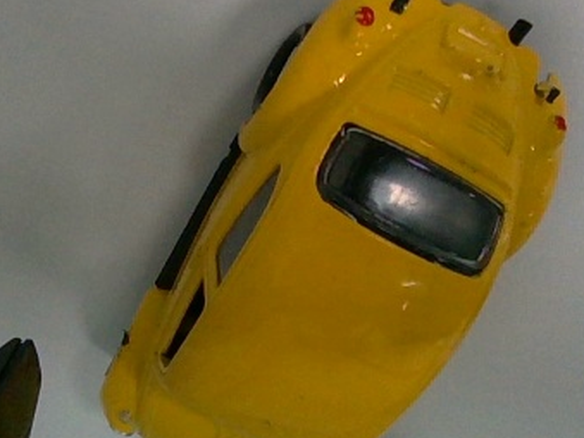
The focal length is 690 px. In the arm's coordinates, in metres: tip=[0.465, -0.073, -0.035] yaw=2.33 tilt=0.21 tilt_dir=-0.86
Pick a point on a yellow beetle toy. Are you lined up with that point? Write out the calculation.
Yellow beetle toy: pixel (354, 264)
Where the gripper would land: (300, 341)
Error right in the image ≈ 0.006 m
Error up in the image ≈ 0.015 m
Image right, in the arm's axes = (cos(yaw), sin(yaw)) = (cos(2.33), sin(2.33)) = (-0.688, 0.725)
Image up, in the arm's axes = (-sin(yaw), cos(yaw)) = (-0.725, -0.688)
Move = error right · image right + error up · image up = 0.006 · (-0.688, 0.725) + 0.015 · (-0.725, -0.688) = (-0.015, -0.006) m
Goal = tip + move = (0.465, -0.073) + (-0.015, -0.006) = (0.450, -0.079) m
Distance to move = √((-0.015)² + (-0.006)²) = 0.016 m
Lined up (within 0.02 m)? 0.016 < 0.02, so yes
